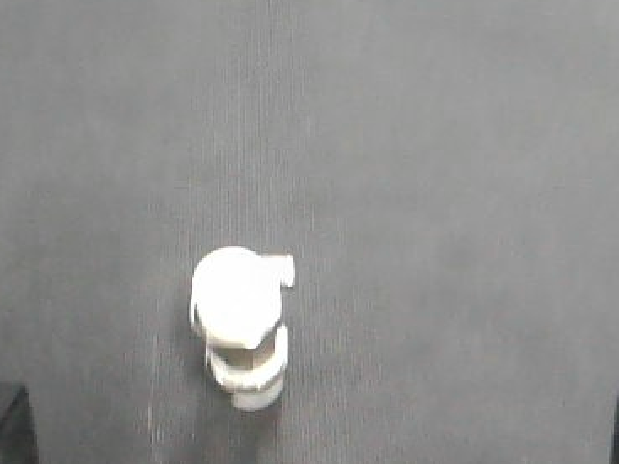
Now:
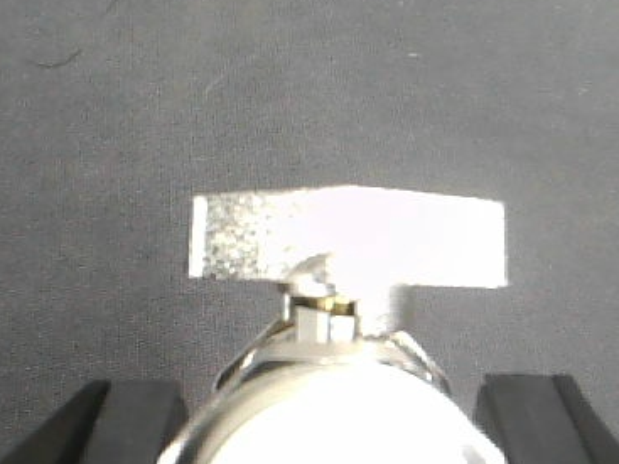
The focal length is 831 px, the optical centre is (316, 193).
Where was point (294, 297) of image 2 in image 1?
moved
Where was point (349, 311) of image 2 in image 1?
moved
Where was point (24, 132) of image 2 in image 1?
[60, 30]
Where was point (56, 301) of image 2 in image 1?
[79, 170]
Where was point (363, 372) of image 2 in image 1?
moved
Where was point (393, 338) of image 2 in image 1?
moved
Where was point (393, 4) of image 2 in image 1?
out of view
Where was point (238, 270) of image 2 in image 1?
moved
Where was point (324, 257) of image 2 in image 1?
moved
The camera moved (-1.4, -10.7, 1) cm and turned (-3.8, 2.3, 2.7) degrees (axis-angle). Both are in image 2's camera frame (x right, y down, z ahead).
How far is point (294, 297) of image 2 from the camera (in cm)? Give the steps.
Match in image 1: it moved, so can't triangulate
Depth by eye ≈ 12.0 cm
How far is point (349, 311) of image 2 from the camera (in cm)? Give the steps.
Match in image 1: it moved, so can't triangulate
Depth by eye ≈ 11.8 cm
